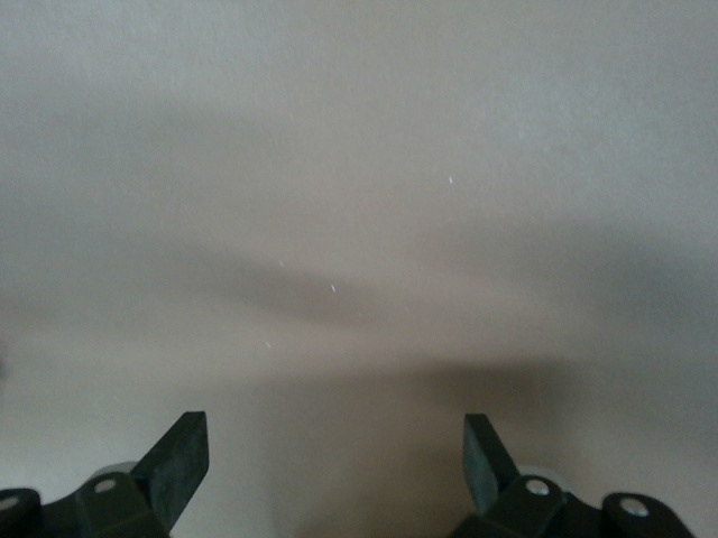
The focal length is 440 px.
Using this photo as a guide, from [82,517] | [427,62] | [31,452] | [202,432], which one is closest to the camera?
[82,517]

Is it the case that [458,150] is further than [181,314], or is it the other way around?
[181,314]

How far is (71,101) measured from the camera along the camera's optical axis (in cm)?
24.4

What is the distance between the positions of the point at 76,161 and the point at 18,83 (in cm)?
4.9

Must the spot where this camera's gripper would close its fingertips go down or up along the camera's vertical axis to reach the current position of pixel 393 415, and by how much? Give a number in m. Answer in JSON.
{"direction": "down", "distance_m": 0.035}

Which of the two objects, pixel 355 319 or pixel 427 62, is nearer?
pixel 427 62

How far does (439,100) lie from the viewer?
236 mm

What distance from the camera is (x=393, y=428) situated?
0.303 meters

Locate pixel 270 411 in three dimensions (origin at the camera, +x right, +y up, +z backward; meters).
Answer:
(-0.064, -0.096, -0.302)

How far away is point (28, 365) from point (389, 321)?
252mm

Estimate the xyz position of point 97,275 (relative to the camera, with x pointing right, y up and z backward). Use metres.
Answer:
(-0.170, -0.001, -0.276)

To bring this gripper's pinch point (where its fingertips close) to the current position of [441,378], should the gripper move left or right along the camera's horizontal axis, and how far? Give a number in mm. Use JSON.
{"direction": "right", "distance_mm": 63}

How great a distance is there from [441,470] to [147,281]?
0.787 feet

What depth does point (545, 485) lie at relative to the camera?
4.19 inches

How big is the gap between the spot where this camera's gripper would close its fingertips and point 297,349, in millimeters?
127

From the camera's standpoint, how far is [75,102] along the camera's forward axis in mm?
244

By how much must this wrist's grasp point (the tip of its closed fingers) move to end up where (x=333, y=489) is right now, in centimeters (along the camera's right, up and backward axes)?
(-1.1, -9.8, -15.7)

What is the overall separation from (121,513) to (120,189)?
21.2 centimetres

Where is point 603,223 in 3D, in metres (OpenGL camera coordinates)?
(0.141, 0.029, -0.253)

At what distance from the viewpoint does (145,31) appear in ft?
0.759

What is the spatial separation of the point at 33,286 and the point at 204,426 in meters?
0.205

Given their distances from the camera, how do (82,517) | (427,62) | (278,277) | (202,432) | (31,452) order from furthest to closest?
(31,452), (278,277), (427,62), (202,432), (82,517)

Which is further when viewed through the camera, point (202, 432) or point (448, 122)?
point (448, 122)

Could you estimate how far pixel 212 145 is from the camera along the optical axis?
24.8cm

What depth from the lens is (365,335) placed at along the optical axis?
0.281 meters

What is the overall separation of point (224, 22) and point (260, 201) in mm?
95

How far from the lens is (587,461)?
0.305m
